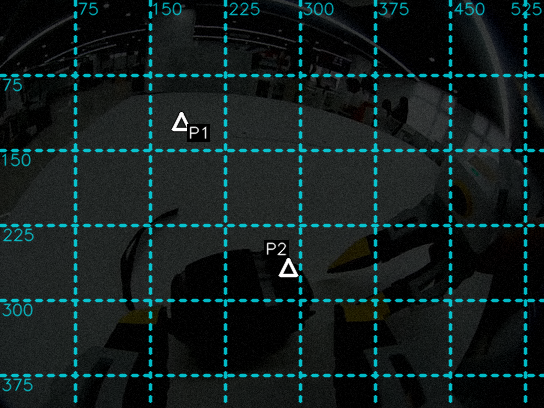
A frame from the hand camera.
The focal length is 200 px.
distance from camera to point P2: 3.8 inches
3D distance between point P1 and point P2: 18.7 inches
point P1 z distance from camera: 17.0 inches
